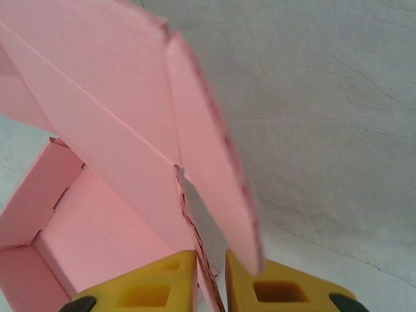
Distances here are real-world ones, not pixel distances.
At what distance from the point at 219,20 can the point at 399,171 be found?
16.8cm

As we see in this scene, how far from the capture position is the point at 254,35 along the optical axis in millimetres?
217

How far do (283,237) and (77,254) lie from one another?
0.164 metres

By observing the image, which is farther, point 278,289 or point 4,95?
point 4,95

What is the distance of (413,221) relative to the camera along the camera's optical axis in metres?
0.157

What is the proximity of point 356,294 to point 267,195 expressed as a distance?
73 millimetres

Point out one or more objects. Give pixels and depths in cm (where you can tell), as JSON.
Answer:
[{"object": "lid", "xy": [99, 120]}, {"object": "tray", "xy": [40, 237], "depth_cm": 25.1}]

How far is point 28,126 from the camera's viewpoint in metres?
0.297

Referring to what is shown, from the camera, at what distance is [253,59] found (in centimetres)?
21.3

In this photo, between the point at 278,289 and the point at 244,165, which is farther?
the point at 244,165

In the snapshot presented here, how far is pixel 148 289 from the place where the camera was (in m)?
0.071

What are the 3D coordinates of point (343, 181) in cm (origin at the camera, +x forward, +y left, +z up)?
(17.4, -8.1, -1.5)

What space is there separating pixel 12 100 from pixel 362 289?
9.24 inches

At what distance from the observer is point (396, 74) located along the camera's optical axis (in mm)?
175

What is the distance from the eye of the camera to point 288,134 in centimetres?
19.3

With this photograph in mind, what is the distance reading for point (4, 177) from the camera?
0.966 ft

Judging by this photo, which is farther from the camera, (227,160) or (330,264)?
(330,264)

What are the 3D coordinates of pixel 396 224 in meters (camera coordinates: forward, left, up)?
(0.160, -0.104, -0.038)
